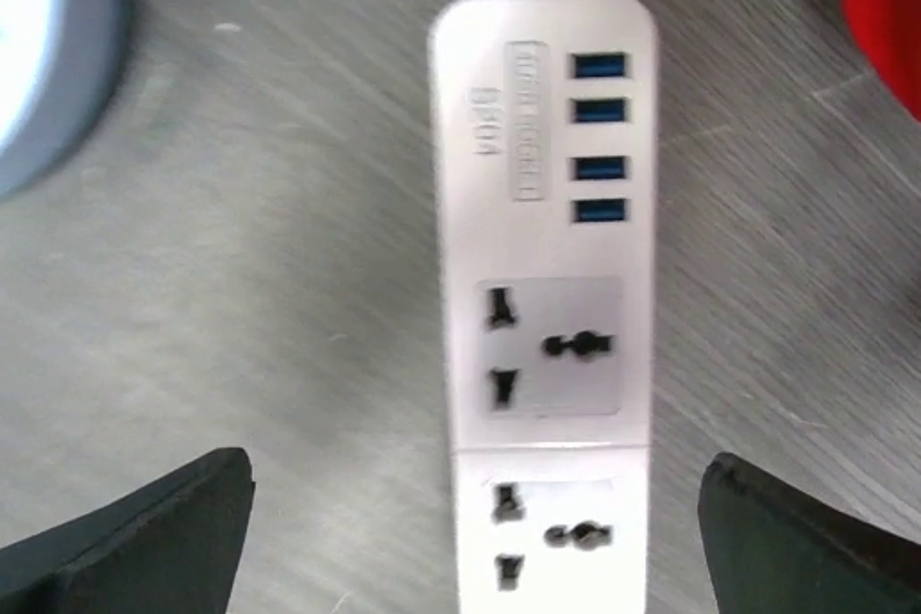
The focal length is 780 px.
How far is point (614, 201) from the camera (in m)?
0.18
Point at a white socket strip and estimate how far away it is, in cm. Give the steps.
Location: (542, 59)
Edges: (444, 321), (651, 321)
Size in the image = 651 - 444 = 207 px
Real size ≈ 4.9 cm
Distance from the camera = focal length × real size / size in the image = 780 × 4.9 / 207 = 18.5 cm
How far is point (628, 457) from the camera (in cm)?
19.6
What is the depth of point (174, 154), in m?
0.19
